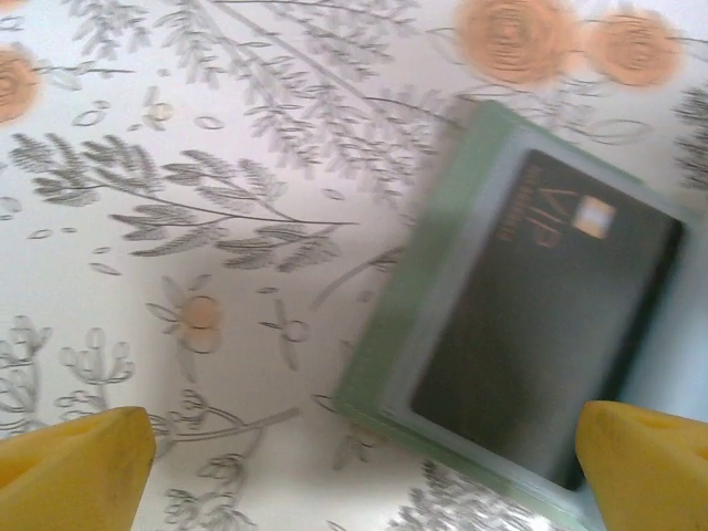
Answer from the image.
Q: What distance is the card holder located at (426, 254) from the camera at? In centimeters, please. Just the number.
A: 13.4
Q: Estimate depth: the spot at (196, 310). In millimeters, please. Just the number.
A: 131
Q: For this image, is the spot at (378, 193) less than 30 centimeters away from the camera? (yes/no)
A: Yes.
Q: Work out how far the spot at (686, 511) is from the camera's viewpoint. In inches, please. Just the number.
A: 2.6
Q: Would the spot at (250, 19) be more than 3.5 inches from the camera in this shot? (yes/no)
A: Yes.
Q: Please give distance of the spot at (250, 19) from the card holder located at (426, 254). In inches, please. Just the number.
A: 3.9
